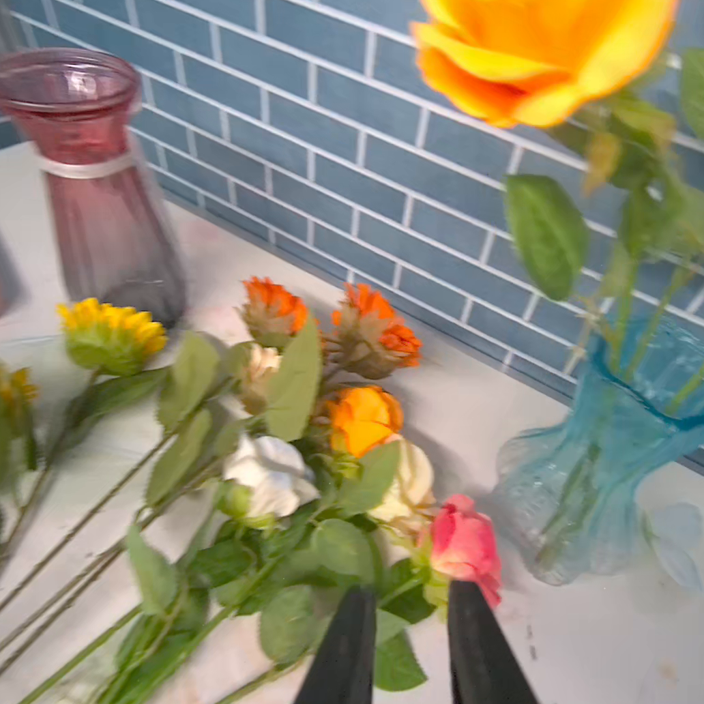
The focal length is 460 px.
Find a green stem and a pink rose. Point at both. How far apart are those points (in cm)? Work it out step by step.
Green stem: pixel (99, 640), depth ≈ 29.5 cm
Pink rose: pixel (463, 555), depth ≈ 32.3 cm
Offset in the image plane ≈ 24.1 cm
Depth offset = 32.3 - 29.5 = 2.8 cm
Distance = √(offset in the image plane² + depth offset²) = √(24.1² + 2.8²) = 24.3 cm
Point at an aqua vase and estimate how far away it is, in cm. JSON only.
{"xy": [572, 470], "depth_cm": 30.3}
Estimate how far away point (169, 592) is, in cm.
28.2
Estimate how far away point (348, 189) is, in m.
0.510
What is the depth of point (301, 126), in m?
0.493
